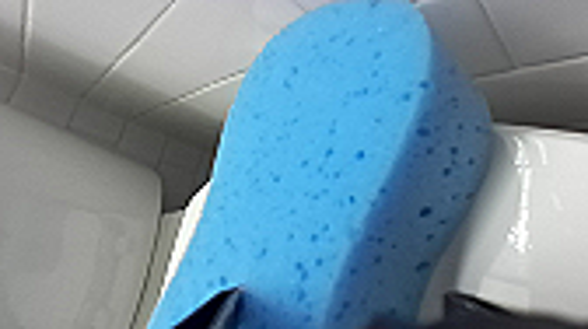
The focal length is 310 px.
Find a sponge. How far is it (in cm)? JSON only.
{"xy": [351, 166], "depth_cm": 9.6}
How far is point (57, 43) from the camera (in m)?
0.350
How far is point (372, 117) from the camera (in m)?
0.097
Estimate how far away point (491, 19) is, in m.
0.166
